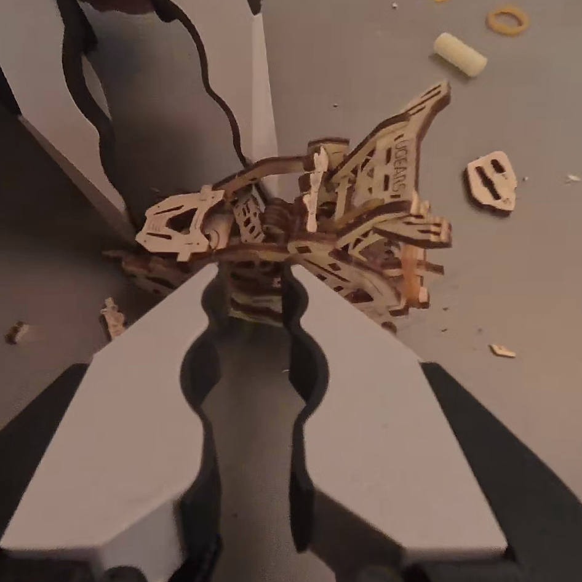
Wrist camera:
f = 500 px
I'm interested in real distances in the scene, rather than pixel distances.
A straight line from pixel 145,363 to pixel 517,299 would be 16 cm long.
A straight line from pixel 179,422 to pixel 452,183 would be 19 cm long.
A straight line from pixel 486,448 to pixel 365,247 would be 8 cm long.
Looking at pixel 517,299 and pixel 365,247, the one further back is pixel 517,299.
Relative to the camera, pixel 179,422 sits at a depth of 8 cm.
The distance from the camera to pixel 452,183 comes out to 23 cm.
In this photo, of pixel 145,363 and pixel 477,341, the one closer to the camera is pixel 145,363.
